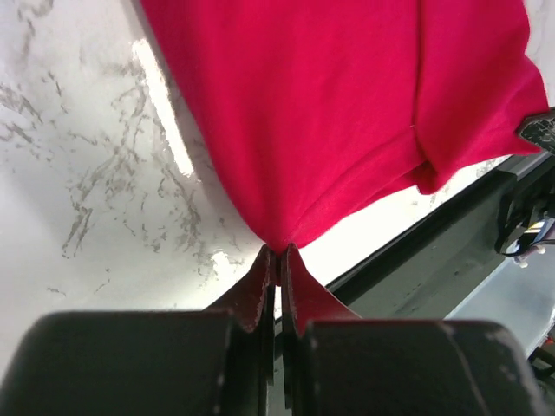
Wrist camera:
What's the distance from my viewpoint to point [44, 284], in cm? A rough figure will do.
11 centimeters.

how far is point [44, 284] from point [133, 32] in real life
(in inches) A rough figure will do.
3 inches.

